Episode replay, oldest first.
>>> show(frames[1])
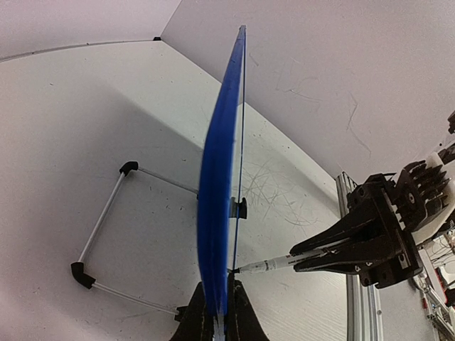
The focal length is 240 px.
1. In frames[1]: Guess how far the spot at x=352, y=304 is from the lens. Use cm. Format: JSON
{"result_cm": 33.5}
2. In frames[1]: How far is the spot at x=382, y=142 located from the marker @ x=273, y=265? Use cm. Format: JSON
{"result_cm": 65.3}
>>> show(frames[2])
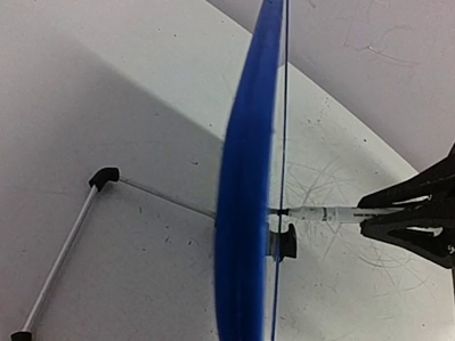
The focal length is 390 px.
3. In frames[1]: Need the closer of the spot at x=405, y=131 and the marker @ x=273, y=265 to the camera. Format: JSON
{"result": "marker @ x=273, y=265"}
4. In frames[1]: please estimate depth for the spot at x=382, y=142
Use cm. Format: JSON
{"result_cm": 62.7}
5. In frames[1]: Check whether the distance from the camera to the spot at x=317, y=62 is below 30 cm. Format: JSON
{"result": false}
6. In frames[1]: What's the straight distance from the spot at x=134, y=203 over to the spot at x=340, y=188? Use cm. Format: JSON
{"result_cm": 61.2}
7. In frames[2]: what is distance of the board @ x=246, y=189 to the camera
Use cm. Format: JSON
{"result_cm": 5.1}
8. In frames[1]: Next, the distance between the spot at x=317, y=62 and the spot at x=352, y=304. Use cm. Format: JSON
{"result_cm": 60.2}
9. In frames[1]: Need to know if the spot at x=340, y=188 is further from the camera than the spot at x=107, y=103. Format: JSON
{"result": true}
